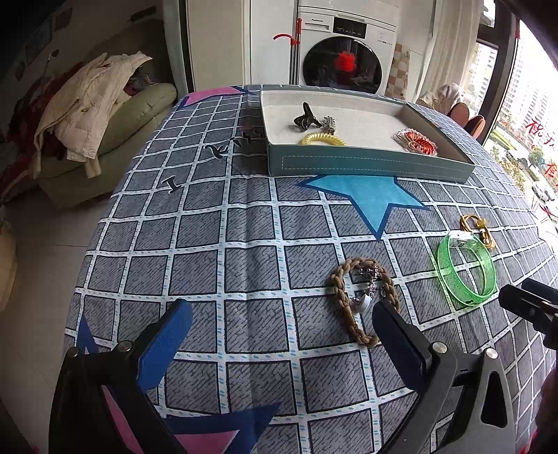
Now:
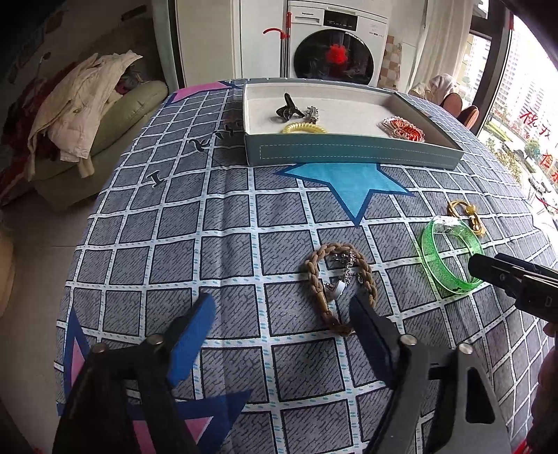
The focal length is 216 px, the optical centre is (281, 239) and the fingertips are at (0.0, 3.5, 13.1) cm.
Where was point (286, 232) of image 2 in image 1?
[312, 245]
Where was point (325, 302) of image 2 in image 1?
[351, 315]
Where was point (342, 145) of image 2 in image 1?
[362, 158]
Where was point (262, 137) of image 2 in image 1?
[285, 147]
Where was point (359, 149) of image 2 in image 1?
[377, 162]
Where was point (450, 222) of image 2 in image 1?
[463, 236]
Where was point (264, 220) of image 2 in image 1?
[288, 233]
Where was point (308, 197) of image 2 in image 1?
[331, 210]
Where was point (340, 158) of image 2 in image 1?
[359, 170]
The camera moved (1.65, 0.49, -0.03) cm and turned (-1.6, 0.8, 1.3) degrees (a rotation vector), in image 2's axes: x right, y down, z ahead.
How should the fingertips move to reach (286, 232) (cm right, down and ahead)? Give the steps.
In image 1: (312, 245)
Lens distortion: small
Without the rotation = (312, 245) rotated by (1.6, -0.8, -1.3) degrees = (309, 238)
Parallax in x = 309 - 286 = 23 px
Pixels from centre = 309 - 281 = 28 px
Depth = (focal length * move right - pixels from centre * move ahead) / parallax = (216 * 1.65 - 28 * (-0.03)) / 23 = (356.4 - (-0.84)) / 23 = 357.24 / 23 = 15.5 cm
Right of the camera = (x - centre x) * depth / focal length = (286 - 281) * 15.5 / 216 = 0.4 cm
Down from the camera = (y - centre y) * depth / focal length = (232 - 239) * 15.5 / 216 = -0.5 cm
From the fingertips = (right, down, depth) - fingertips = (0.4, -0.5, 15.5) - (0.0, 3.5, 13.1) = (0.4, -4.0, 2.4) cm
Between the fingers? no
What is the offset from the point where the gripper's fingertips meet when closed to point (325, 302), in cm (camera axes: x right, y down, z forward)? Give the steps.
In image 1: (351, 315)
Lens distortion: too large to triangulate
Estimated depth: about 12.4 cm
Right of the camera: about 2.6 cm
Down from the camera: about 3.8 cm
From the fingertips = (right, down, depth) - fingertips = (2.6, 3.8, 12.4) - (0.0, 3.5, 13.1) = (2.6, 0.3, -0.7) cm
Between the fingers? maybe
